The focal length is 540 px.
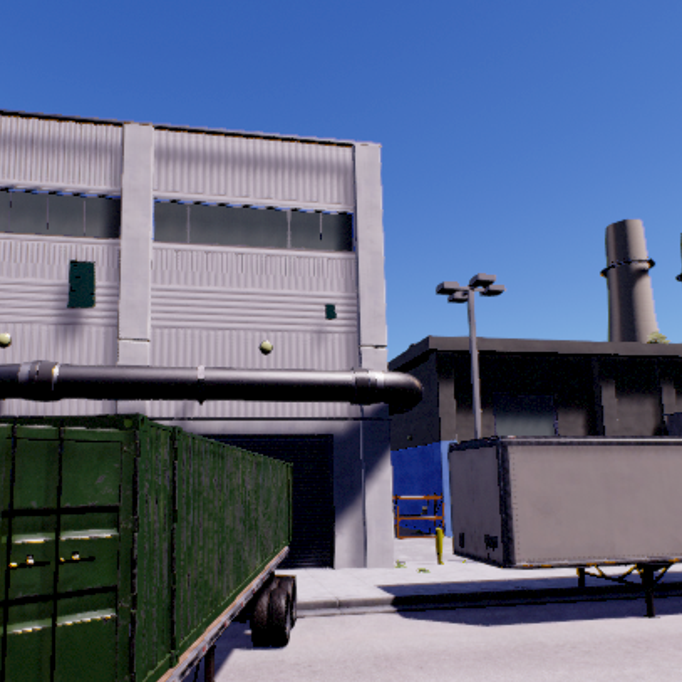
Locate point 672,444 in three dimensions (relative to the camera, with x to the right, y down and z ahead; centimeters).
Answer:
(755, 247, 1284)

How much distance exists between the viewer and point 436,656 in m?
9.07

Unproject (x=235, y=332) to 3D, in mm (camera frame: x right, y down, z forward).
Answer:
(-3605, -222, 17958)

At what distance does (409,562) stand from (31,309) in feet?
49.7

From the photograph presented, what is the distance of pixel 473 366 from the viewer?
65.1 feet

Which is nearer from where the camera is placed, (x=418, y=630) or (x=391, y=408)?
(x=418, y=630)

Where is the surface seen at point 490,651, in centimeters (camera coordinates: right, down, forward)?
(271, 568, 939)

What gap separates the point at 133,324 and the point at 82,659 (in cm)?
1481

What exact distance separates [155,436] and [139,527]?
844 millimetres

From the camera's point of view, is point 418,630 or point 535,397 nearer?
point 418,630

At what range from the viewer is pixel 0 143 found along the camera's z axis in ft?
57.8

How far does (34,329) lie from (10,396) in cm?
262

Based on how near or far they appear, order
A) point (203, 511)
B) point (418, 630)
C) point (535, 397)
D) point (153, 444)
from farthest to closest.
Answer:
1. point (535, 397)
2. point (418, 630)
3. point (203, 511)
4. point (153, 444)

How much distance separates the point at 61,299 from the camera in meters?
16.8

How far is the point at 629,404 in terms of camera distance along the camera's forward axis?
108 feet

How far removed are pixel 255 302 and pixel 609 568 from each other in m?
14.2

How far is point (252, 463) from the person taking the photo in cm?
894

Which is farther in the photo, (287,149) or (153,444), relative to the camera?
(287,149)

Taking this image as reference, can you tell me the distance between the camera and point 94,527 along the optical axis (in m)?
3.56

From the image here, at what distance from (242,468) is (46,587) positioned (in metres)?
4.84

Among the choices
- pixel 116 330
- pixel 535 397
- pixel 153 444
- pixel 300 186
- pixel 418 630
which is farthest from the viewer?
pixel 535 397

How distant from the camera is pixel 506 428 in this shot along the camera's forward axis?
31.1 m

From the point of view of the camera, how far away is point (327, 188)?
66.2 ft
